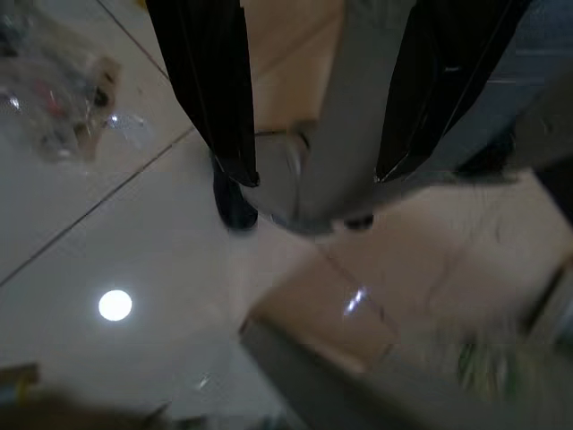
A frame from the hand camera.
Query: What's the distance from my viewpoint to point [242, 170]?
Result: Seen from the camera, point [242, 170] lies at a depth of 3.8 inches.
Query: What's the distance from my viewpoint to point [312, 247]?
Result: Seen from the camera, point [312, 247] lies at a depth of 25.8 inches.
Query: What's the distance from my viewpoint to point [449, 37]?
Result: Seen from the camera, point [449, 37] lies at a depth of 2.8 inches.
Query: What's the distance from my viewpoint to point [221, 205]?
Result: Seen from the camera, point [221, 205] lies at a depth of 22.6 inches.
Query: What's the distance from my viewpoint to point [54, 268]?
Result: Seen from the camera, point [54, 268] lies at a depth of 20.3 inches.
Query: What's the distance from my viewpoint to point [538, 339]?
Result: Seen from the camera, point [538, 339] lies at a depth of 30.6 inches.
